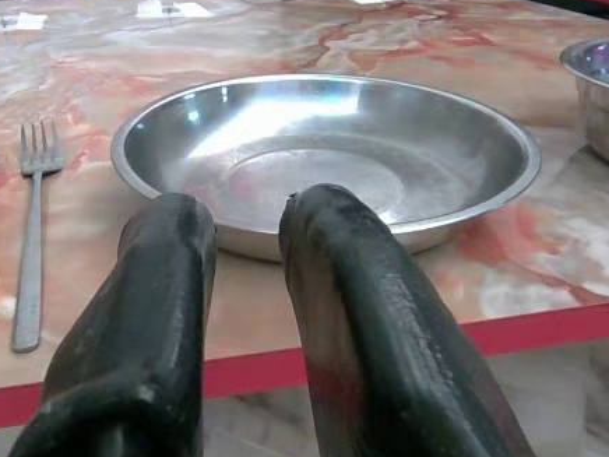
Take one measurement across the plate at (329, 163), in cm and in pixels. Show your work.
Actual span ~ 18.8 cm
Opposite edges: (121, 178), (539, 149)
Span in pixels = sqrt((539 - 121)**2 + (178 - 149)**2) = 419 px
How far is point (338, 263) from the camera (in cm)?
7.4
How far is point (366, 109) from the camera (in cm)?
32.4
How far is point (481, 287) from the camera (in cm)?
21.2
